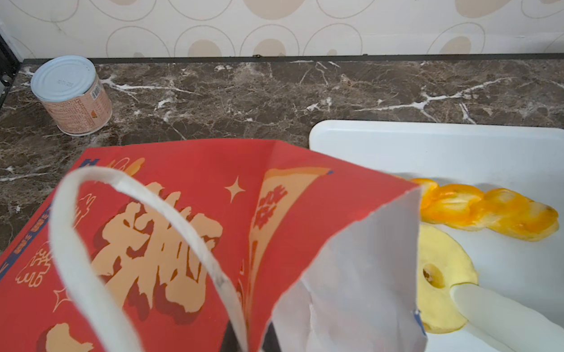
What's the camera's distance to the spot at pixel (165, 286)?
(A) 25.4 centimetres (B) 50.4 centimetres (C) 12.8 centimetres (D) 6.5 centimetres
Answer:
(C) 12.8 centimetres
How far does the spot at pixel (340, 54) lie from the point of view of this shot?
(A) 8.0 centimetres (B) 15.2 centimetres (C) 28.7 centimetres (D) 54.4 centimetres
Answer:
(D) 54.4 centimetres
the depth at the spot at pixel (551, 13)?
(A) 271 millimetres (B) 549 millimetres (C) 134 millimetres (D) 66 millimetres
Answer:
(B) 549 millimetres
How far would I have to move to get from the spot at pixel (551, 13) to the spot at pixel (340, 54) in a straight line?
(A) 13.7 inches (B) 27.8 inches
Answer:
(A) 13.7 inches
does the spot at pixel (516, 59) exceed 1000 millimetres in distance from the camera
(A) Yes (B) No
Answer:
(B) No
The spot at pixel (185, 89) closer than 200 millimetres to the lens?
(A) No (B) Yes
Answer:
(A) No
